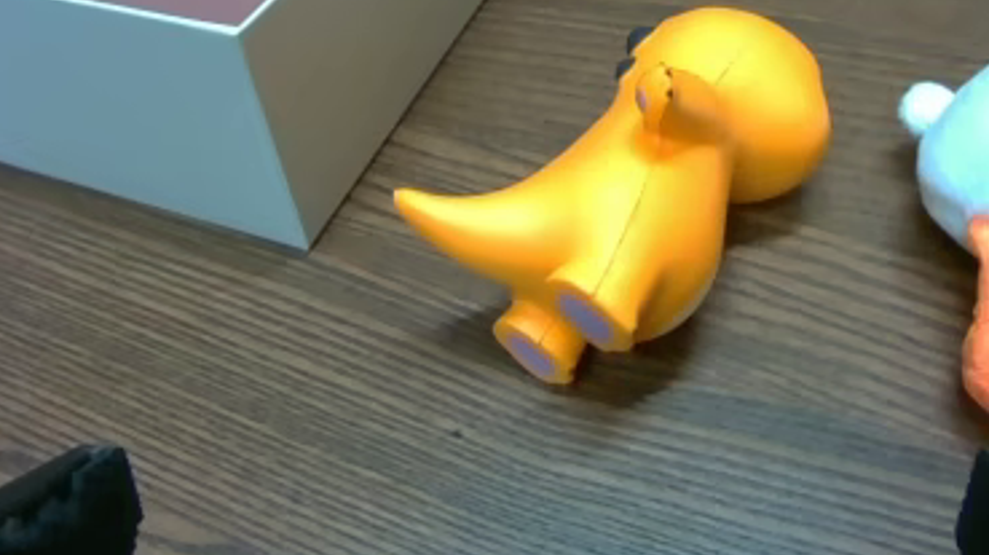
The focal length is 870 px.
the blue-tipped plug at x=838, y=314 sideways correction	Blue-tipped plug not visible
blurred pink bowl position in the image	No blurred pink bowl in this image
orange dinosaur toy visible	Yes
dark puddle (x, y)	Dark puddle not found
